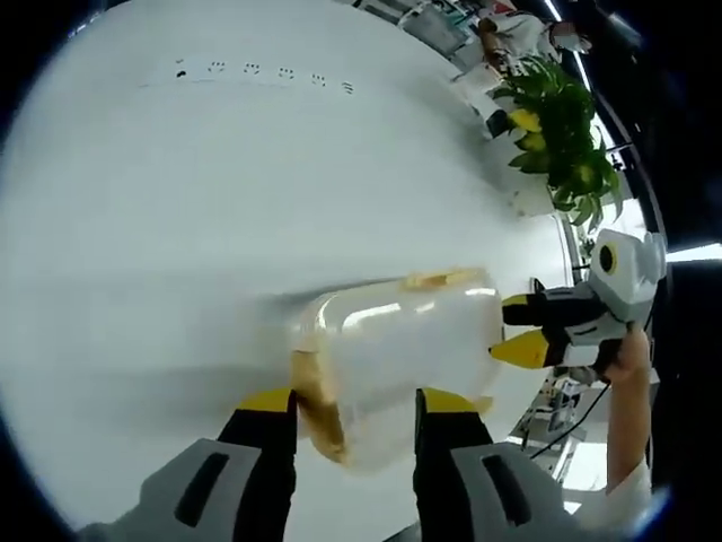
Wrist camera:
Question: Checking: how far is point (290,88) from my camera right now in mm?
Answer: 196mm

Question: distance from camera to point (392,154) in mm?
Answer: 257mm

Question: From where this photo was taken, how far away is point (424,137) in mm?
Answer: 306mm

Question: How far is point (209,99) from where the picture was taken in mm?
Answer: 146mm

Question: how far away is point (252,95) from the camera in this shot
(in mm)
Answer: 171mm

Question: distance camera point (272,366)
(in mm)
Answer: 156mm

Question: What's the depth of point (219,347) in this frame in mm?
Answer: 138mm

